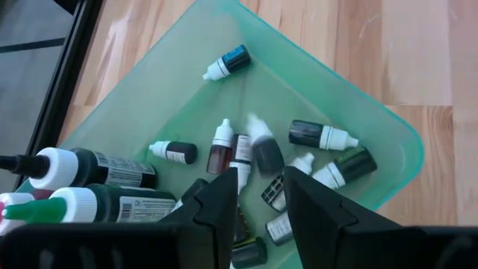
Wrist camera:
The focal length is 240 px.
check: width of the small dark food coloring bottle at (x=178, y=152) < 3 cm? Yes
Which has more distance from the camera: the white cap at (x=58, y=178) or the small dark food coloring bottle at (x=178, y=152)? small dark food coloring bottle
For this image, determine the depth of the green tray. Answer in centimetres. 23.5
